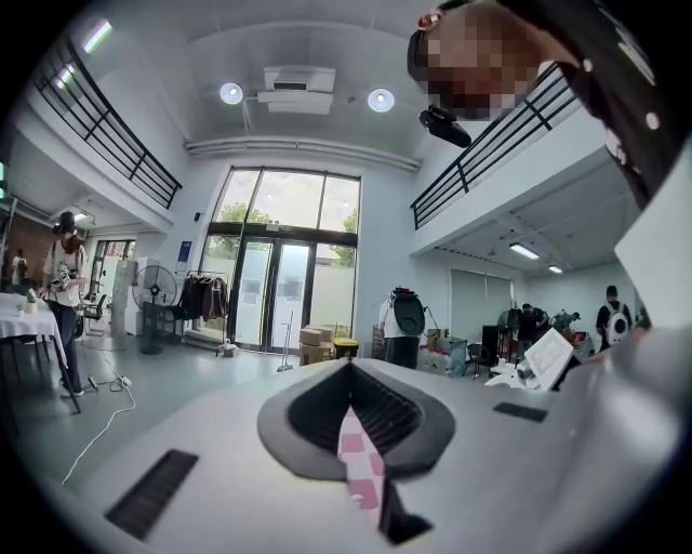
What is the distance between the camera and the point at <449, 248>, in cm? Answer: 339.9 centimeters
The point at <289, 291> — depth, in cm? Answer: 324.4 centimeters
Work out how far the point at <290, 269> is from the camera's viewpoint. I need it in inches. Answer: 130.3 inches
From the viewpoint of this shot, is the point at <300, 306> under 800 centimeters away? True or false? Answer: True
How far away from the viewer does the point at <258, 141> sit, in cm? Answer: 295.5 centimeters
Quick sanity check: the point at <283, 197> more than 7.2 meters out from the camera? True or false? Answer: False
